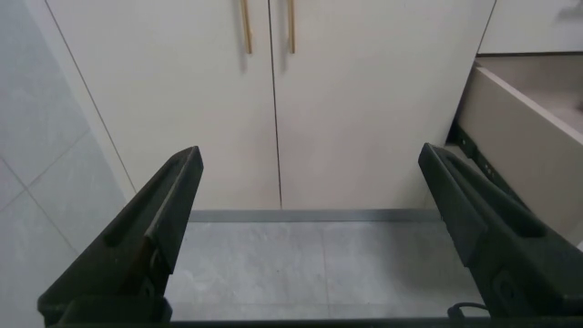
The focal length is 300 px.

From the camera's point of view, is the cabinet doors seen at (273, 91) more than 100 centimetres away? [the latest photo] No.
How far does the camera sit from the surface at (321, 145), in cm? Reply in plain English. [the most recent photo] Maybe 71.4 centimetres.
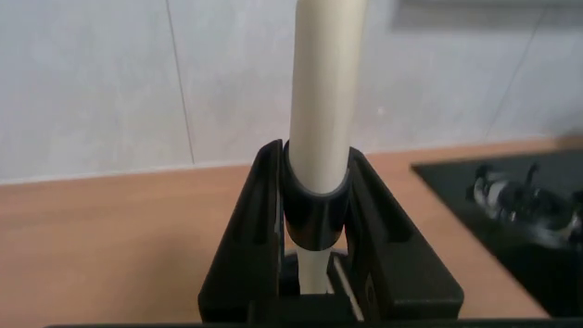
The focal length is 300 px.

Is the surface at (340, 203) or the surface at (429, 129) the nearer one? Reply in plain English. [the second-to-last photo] Pretty sure it's the surface at (429, 129).
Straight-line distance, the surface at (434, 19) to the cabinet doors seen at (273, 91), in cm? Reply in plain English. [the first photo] My estimate is 33.1 centimetres.
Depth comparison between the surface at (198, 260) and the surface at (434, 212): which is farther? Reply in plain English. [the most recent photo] The surface at (434, 212) is further.
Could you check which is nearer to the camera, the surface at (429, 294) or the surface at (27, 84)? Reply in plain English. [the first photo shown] The surface at (27, 84) is in front.
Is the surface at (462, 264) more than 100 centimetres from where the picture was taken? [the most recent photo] No.
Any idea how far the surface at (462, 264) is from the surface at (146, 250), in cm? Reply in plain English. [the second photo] I get 51.2 centimetres.
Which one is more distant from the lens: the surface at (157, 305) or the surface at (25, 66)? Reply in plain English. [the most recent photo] The surface at (25, 66), it's more distant.
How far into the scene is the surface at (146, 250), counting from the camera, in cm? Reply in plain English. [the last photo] The surface at (146, 250) sits about 46.0 centimetres away.
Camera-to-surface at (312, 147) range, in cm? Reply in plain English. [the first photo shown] 71.8 centimetres.
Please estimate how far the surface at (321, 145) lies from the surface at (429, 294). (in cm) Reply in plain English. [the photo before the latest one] My estimate is 49.8 centimetres.
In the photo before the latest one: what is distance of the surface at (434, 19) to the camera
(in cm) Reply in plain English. The depth is 53.7 centimetres.
